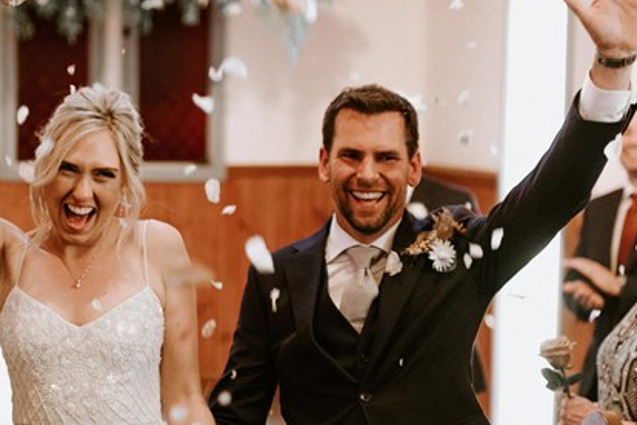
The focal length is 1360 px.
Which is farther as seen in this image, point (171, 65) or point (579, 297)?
point (171, 65)

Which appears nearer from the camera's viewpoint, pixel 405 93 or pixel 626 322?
pixel 626 322

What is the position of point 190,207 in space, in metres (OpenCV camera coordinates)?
(-0.80, -0.03, 8.45)

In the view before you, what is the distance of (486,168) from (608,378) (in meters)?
4.02

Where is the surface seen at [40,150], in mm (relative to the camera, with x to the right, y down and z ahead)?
(-520, -117, 2515)

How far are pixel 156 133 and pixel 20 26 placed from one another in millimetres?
1191

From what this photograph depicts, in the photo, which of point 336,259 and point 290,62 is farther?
point 290,62

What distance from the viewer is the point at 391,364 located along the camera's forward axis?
104 inches

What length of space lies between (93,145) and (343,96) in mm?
520

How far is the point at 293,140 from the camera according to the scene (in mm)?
8580

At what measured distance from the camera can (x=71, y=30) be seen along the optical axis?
764 cm

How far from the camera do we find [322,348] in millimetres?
2639

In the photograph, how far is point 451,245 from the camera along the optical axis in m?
2.70

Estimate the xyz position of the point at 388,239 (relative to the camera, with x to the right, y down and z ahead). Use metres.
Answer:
(0.14, 0.05, 2.73)

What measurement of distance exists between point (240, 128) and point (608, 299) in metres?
4.48

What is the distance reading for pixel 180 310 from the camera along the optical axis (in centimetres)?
258

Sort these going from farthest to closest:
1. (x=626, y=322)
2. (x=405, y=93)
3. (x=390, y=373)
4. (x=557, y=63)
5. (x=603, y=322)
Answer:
1. (x=405, y=93)
2. (x=557, y=63)
3. (x=603, y=322)
4. (x=626, y=322)
5. (x=390, y=373)

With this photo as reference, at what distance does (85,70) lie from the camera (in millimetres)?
8253

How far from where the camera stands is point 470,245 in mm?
2705

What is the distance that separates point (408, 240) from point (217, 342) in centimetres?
558

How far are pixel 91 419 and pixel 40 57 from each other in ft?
19.8

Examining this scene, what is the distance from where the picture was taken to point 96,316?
2.51 meters

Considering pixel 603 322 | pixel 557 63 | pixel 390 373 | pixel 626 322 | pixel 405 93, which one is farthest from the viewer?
pixel 405 93
